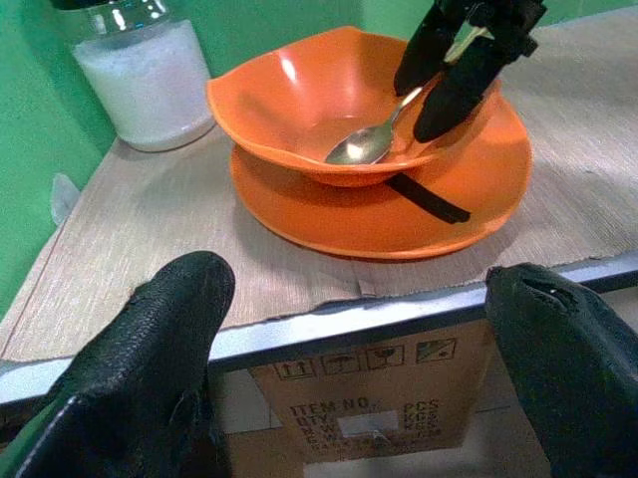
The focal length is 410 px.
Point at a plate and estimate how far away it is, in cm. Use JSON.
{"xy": [481, 173], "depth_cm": 27.3}
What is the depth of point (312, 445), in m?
0.712
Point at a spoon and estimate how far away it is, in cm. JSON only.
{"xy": [364, 146], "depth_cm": 28.9}
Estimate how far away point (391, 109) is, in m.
0.323
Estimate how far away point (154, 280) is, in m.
0.080
